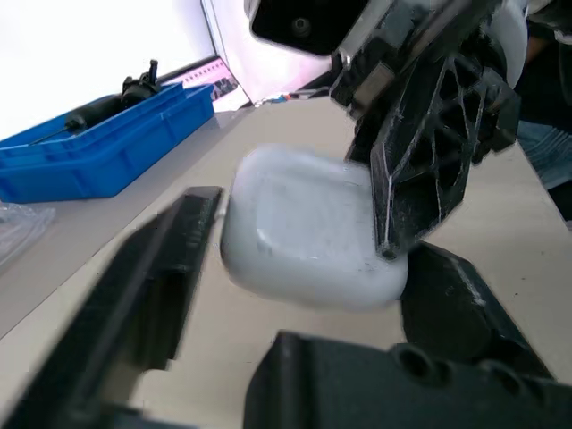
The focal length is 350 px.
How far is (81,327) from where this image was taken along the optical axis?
58 millimetres

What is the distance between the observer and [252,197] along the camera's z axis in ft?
0.282

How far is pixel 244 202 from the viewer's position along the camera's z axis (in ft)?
0.282

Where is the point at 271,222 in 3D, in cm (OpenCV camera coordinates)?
(-0.4, 0.2, 8.4)

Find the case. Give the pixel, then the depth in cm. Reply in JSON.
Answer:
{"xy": [307, 232], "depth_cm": 8.4}

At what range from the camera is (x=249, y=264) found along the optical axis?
8.2 cm

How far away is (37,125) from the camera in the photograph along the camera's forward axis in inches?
20.28

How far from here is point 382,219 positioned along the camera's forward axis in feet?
0.281

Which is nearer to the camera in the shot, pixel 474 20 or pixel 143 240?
pixel 143 240

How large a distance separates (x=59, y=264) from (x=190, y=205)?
329 mm

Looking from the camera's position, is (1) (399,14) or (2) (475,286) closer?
(2) (475,286)

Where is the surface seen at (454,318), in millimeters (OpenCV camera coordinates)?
(37, 23, 77)

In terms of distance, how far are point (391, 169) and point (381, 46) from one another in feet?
0.156

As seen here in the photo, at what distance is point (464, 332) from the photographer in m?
0.074

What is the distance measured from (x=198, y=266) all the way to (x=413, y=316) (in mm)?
57

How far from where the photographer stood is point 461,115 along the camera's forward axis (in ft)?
0.322

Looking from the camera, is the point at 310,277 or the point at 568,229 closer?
the point at 310,277

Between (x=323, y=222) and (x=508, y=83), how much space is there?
0.312 ft
